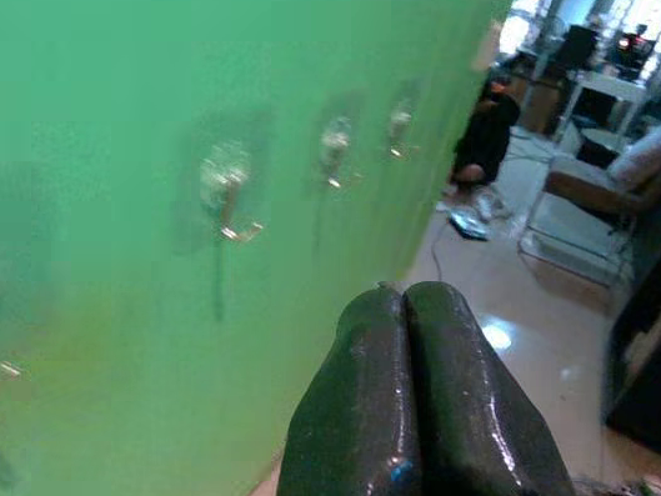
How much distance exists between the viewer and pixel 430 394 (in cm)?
6.5

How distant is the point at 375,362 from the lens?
0.070m

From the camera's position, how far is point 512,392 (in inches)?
2.57

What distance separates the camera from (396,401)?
2.52 inches

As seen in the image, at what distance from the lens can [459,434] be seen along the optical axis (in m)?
0.059

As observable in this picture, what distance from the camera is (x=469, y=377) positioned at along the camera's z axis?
2.57 inches

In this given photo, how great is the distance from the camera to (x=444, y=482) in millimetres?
58
